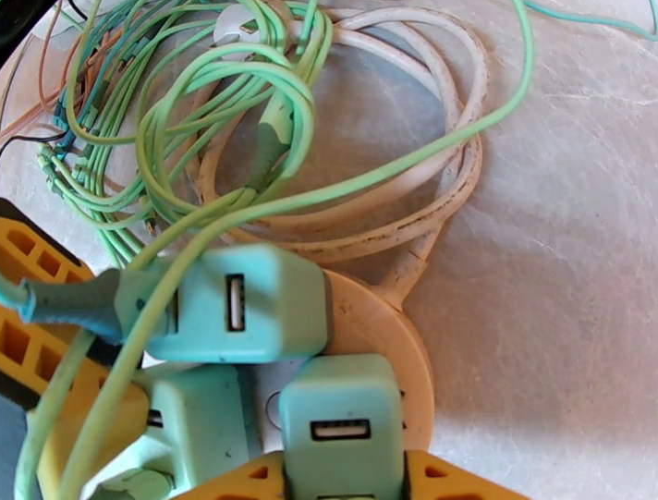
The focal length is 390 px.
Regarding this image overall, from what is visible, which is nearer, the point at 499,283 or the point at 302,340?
the point at 302,340

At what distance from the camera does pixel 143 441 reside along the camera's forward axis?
0.082m

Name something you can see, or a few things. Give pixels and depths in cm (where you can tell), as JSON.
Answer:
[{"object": "smaller green plug", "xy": [339, 422], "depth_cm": 7.4}, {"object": "round cream socket", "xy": [381, 322], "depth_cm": 10.5}, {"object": "largest plug", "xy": [237, 303], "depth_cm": 8.3}, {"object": "coiled white cord", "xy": [446, 205]}]

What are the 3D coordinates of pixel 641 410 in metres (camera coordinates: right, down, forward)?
(0.135, 0.069, 0.114)

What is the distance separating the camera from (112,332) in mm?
69

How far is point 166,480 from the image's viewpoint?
0.080 metres

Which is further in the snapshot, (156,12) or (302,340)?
(156,12)

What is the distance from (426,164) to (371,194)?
0.071ft

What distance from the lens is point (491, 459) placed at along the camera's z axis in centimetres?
12.9

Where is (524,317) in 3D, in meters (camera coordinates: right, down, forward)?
(0.071, 0.024, 0.128)

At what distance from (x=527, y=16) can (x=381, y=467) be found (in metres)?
0.174

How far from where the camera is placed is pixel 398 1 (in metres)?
0.144

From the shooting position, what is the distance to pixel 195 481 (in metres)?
0.079

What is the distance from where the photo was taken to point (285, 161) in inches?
5.49

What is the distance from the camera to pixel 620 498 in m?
0.110

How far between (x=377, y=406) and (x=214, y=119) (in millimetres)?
125

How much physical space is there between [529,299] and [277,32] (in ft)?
0.474

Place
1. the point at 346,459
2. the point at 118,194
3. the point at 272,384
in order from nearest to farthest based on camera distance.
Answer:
the point at 346,459 < the point at 272,384 < the point at 118,194
